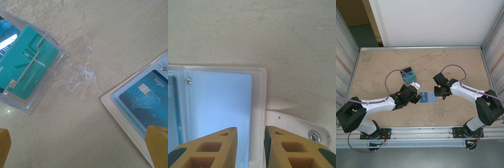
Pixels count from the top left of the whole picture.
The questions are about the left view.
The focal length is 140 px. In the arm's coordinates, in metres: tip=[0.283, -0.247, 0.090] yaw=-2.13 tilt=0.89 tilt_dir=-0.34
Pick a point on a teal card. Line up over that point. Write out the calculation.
Teal card: pixel (24, 67)
Spot straight below the gripper: (92, 136)
Offset right in the image ~ -0.083 m
Offset up in the image ~ 0.085 m
Image right, in the arm's axes = (cos(yaw), sin(yaw)) = (cos(-2.13), sin(-2.13)) = (-0.531, -0.848)
Image up, in the arm's axes = (-sin(yaw), cos(yaw)) = (0.848, -0.531)
Move = offset right * image right + offset up * image up = -0.083 * (-0.531, -0.848) + 0.085 * (0.848, -0.531) = (0.116, 0.025) m
New position = tip + move = (0.283, -0.247) + (0.116, 0.025) = (0.399, -0.222) m
Length of the move = sqrt(0.116**2 + 0.025**2) = 0.119 m
Lined up already (within 0.02 m)? 0.119 >= 0.02, so no
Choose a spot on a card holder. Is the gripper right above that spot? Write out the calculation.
Card holder: pixel (129, 112)
Spot straight below the gripper: (92, 136)
Offset right in the image ~ 0.043 m
Offset up in the image ~ 0.025 m
Image right, in the arm's axes = (cos(yaw), sin(yaw)) = (cos(-2.13), sin(-2.13)) = (-0.531, -0.848)
Image up, in the arm's axes = (-sin(yaw), cos(yaw)) = (0.848, -0.531)
Move = offset right * image right + offset up * image up = 0.043 * (-0.531, -0.848) + 0.025 * (0.848, -0.531) = (-0.002, -0.050) m
New position = tip + move = (0.283, -0.247) + (-0.002, -0.050) = (0.281, -0.297) m
Length of the move = sqrt((-0.002)**2 + (-0.050)**2) = 0.050 m
Lined up (within 0.02 m)? 0.050 >= 0.02, so no
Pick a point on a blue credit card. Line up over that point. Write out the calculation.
Blue credit card: pixel (153, 98)
Spot straight below the gripper: (92, 136)
Offset right in the image ~ 0.070 m
Offset up in the image ~ 0.038 m
Image right, in the arm's axes = (cos(yaw), sin(yaw)) = (cos(-2.13), sin(-2.13)) = (-0.531, -0.848)
Image up, in the arm's axes = (-sin(yaw), cos(yaw)) = (0.848, -0.531)
Move = offset right * image right + offset up * image up = 0.070 * (-0.531, -0.848) + 0.038 * (0.848, -0.531) = (-0.005, -0.080) m
New position = tip + move = (0.283, -0.247) + (-0.005, -0.080) = (0.278, -0.327) m
Length of the move = sqrt((-0.005)**2 + (-0.080)**2) = 0.080 m
Lined up already (within 0.02 m)? 0.080 >= 0.02, so no
